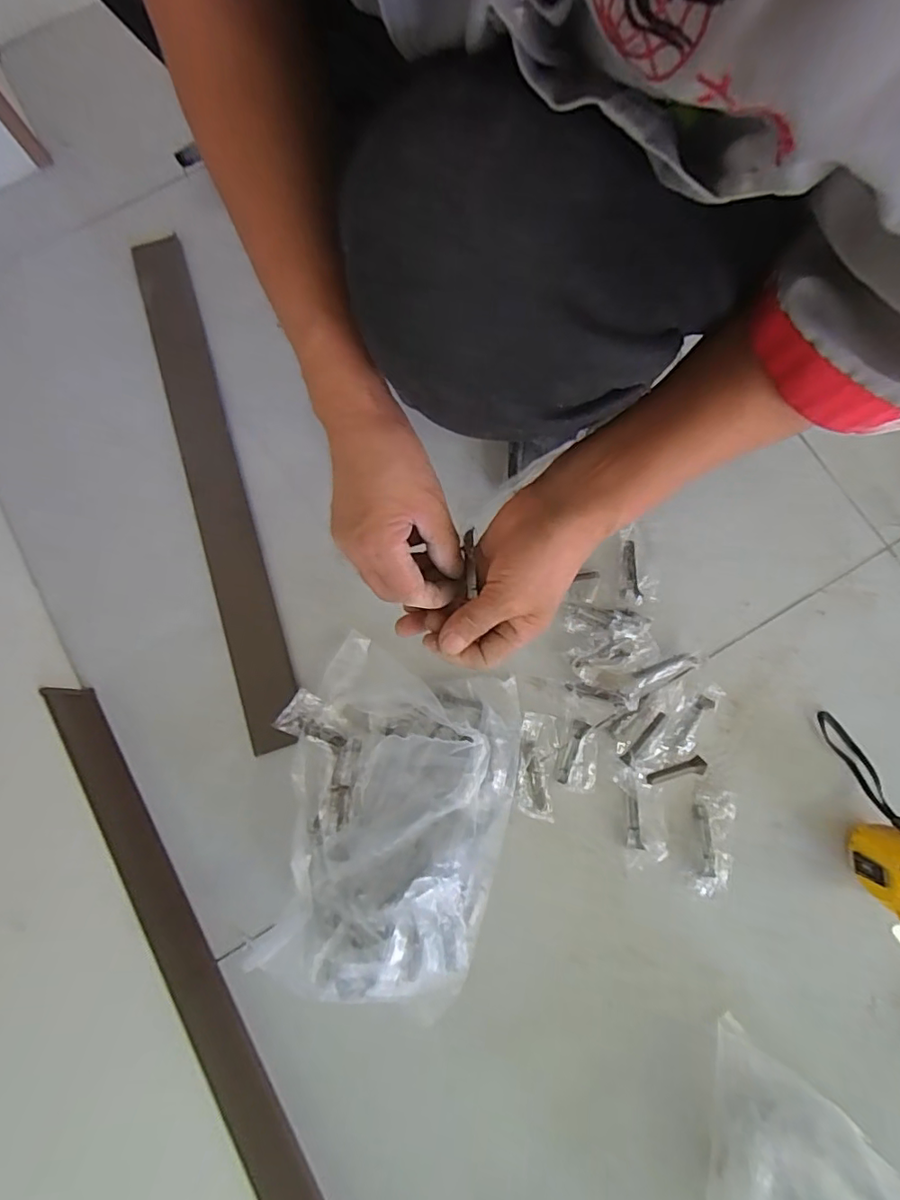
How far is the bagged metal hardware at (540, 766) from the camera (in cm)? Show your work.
Edge pixels: (540, 713), (533, 818)
Physical span ≈ 9.8 cm
Span in the image = √((540 - 533)² + (818 - 713)²) = 105 px
Focal length ≈ 540 px
Distance = focal length · physical span / span in the image = 540 · 9.8 / 105 = 50.4 cm
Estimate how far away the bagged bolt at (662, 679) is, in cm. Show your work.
Edge pixels: (623, 697), (690, 655)
Physical span ≈ 7.5 cm
Span in the image = √((690 - 623)² + (697 - 655)²) = 79 px
Distance = focal length · physical span / span in the image = 540 · 7.5 / 79 = 51.3 cm
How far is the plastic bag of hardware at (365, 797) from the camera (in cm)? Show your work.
Edge pixels: (370, 640), (322, 999)
Physical span ≈ 31.5 cm
Span in the image = √((370 - 322)² + (999 - 640)²) = 362 px
Distance = focal length · physical span / span in the image = 540 · 31.5 / 362 = 47.0 cm
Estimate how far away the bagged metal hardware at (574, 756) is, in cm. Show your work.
Edge pixels: (587, 723), (572, 789)
Physical span ≈ 6.4 cm
Span in the image = √((587 - 572)² + (789 - 723)²) = 68 px
Distance = focal length · physical span / span in the image = 540 · 6.4 / 68 = 50.8 cm
